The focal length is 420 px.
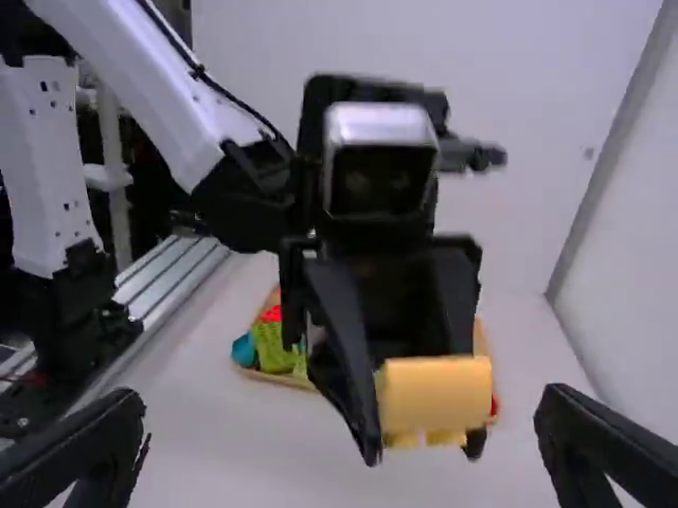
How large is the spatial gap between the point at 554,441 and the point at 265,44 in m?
0.83

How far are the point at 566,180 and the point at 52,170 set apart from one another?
31.80 inches

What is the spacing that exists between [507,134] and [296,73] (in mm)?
414

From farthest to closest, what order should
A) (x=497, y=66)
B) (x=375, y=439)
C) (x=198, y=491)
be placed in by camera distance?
(x=497, y=66) > (x=198, y=491) > (x=375, y=439)

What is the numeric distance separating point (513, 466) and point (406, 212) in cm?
45.8

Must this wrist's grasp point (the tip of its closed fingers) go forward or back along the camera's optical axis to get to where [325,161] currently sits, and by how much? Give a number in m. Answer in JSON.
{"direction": "forward", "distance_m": 0.067}

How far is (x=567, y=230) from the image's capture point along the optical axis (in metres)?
0.82

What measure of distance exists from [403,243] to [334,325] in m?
0.06

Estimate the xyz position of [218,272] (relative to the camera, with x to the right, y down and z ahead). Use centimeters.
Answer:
(-23.6, 2.6, 80.9)

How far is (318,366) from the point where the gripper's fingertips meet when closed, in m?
0.10

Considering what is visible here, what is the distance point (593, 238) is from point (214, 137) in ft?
2.48

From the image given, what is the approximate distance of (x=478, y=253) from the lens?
207 mm

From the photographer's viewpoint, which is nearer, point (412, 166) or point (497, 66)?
point (412, 166)

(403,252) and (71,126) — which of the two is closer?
(403,252)

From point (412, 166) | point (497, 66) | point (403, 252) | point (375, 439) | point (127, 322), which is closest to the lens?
point (375, 439)

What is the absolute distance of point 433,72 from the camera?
747 mm

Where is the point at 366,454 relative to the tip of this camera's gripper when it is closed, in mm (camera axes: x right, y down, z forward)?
(8, 31, 44)

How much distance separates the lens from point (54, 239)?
0.38 meters

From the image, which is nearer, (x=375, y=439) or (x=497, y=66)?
(x=375, y=439)

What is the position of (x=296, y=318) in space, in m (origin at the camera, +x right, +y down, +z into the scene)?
(-0.023, 0.030, 0.213)

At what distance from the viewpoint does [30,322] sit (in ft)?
1.38

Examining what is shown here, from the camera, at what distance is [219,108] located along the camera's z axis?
288 mm

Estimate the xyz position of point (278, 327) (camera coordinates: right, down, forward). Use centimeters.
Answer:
(-9.6, 10.6, 64.0)

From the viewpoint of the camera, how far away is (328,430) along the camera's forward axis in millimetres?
515

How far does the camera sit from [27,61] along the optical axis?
320mm

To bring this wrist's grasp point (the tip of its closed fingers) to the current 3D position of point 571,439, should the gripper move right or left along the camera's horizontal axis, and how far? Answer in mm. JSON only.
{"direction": "right", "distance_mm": 45}

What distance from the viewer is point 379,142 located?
5.98 inches
